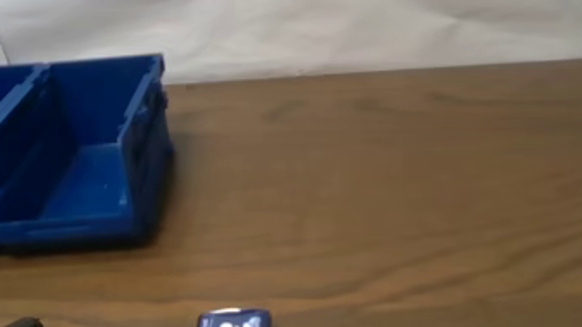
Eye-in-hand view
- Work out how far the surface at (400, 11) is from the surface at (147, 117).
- 12.0 in
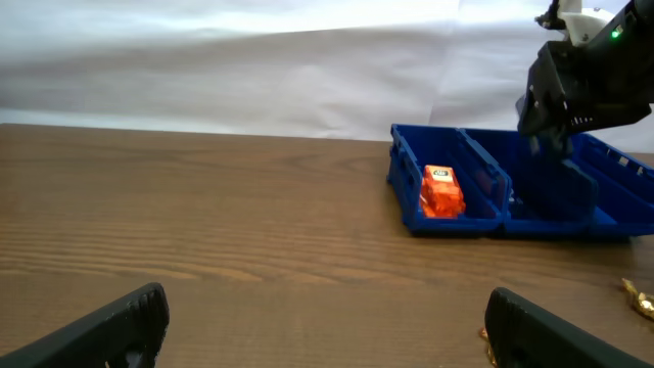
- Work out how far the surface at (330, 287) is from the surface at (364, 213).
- 5.4 in
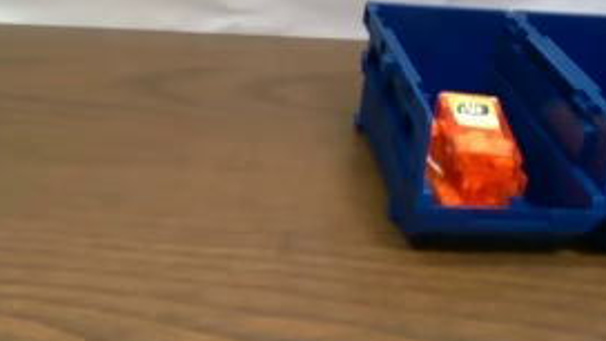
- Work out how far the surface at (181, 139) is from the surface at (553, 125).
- 9.0 in
